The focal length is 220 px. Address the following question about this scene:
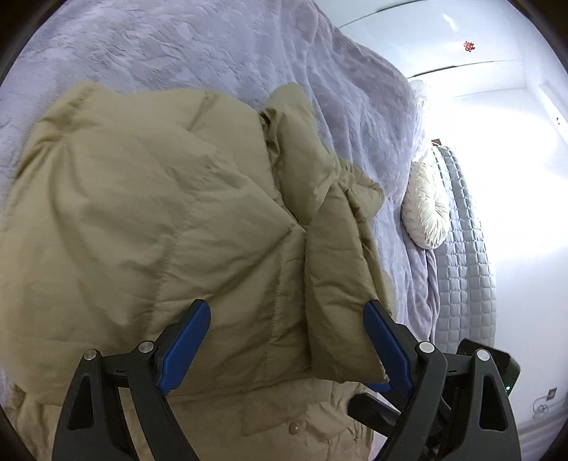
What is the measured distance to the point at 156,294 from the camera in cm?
10.1

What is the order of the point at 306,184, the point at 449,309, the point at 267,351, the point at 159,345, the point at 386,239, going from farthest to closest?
the point at 449,309 > the point at 386,239 > the point at 306,184 > the point at 267,351 > the point at 159,345

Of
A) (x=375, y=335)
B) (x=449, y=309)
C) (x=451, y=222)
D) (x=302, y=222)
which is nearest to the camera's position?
(x=375, y=335)

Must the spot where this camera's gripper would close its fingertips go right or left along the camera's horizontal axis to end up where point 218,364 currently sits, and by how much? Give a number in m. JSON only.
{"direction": "left", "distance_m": 0.044}

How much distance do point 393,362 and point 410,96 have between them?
0.82 meters

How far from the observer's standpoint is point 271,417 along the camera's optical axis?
16.0 cm

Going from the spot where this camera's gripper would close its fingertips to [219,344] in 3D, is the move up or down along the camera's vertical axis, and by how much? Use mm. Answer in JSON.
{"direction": "down", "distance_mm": 31}

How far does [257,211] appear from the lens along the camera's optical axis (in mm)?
157

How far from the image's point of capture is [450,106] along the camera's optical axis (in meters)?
1.36

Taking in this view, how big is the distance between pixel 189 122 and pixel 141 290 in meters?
0.11

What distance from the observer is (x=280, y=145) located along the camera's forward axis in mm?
187

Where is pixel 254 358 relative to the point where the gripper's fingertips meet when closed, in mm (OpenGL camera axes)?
(-22, -51, -15)

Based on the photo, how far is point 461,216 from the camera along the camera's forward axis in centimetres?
104.5

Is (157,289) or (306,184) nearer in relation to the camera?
(157,289)

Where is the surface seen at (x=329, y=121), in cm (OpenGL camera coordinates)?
(8.8, 23.9, -37.7)

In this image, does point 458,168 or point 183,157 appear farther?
point 458,168

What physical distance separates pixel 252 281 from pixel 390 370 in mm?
110

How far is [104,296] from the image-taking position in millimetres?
75

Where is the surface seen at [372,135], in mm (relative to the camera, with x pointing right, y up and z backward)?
(234, 288, -505)

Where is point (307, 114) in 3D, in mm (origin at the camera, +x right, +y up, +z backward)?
(22, 130, -194)

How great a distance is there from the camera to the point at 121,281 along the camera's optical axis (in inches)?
3.30

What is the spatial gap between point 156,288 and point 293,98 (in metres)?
0.20

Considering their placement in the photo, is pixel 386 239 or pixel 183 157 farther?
pixel 386 239

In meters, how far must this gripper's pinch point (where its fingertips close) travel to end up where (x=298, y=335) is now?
0.06

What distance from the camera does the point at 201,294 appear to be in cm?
12.3

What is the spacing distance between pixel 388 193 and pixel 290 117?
57.6cm

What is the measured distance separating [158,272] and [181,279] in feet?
0.05
